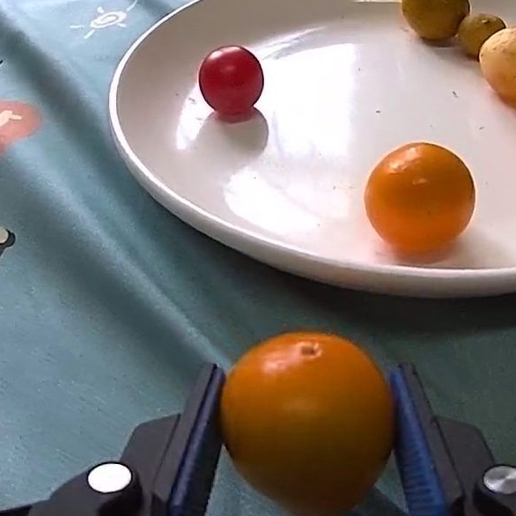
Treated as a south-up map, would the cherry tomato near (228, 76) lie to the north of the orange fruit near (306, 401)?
no
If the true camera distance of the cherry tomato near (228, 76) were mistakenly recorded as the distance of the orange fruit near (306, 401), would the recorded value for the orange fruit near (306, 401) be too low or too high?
too high
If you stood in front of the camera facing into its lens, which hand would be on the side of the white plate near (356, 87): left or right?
left
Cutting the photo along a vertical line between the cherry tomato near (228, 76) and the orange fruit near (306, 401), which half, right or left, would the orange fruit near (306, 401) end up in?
right
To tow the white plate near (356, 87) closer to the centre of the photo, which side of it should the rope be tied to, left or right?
left
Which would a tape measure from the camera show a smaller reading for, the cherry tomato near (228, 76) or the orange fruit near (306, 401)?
the orange fruit
